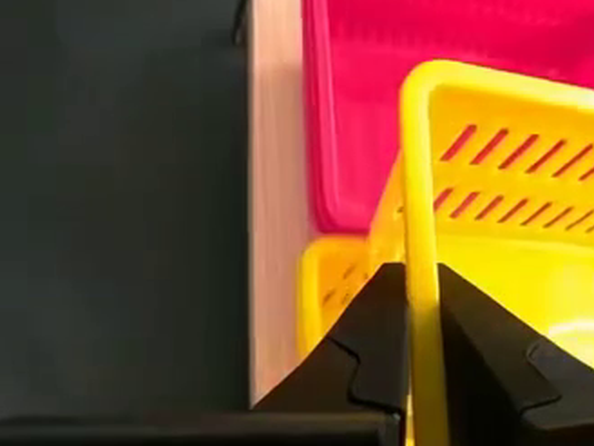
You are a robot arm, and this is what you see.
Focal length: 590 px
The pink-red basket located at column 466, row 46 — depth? 0.261 m
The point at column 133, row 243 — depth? 0.274 m
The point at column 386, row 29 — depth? 0.251 m
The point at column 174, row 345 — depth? 0.265 m
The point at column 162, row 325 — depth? 0.266 m
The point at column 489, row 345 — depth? 0.071 m
